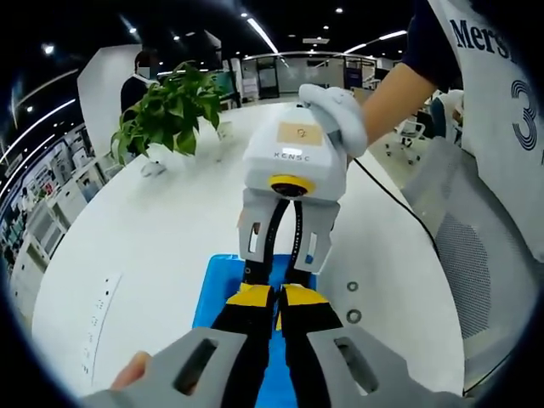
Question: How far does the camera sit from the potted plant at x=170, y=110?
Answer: 34.0 centimeters

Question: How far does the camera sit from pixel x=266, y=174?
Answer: 10.1 centimeters

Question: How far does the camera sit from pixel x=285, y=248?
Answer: 26.9 centimeters

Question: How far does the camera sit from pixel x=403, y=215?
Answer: 28.7 centimeters

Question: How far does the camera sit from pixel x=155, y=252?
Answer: 27.9 centimeters

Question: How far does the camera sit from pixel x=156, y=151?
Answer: 50.8 centimeters

